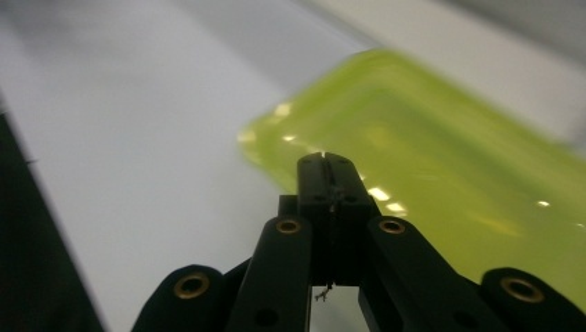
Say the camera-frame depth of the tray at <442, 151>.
The range from the camera to the tray at <442, 151> is 0.193 m.

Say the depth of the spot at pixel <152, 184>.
The range from the camera to the spot at pixel <152, 184> is 0.191 m.

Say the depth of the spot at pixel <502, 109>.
The range from the camera to the spot at pixel <502, 109> is 0.197 m.

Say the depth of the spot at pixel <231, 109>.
The range from the camera to the spot at pixel <231, 109> is 0.222 m.

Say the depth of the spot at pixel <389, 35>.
The range from the camera to the spot at pixel <389, 35> is 0.242 m.

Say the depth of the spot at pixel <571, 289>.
The range from the camera to the spot at pixel <571, 289> is 0.144 m.

